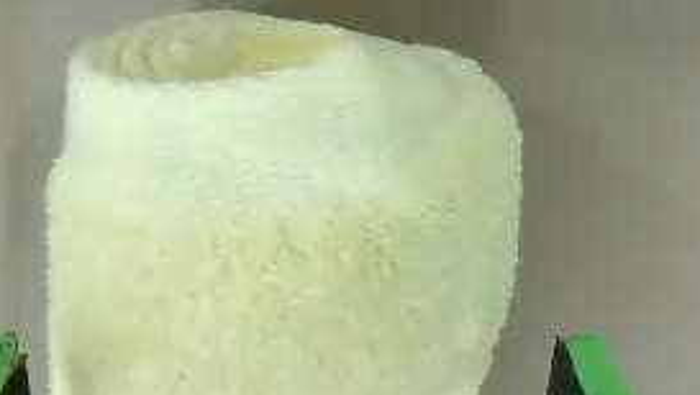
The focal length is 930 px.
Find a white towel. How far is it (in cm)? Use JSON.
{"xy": [285, 193], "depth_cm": 12.4}
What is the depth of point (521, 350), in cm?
19.7
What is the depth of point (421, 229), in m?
0.127
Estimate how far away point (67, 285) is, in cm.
13.5
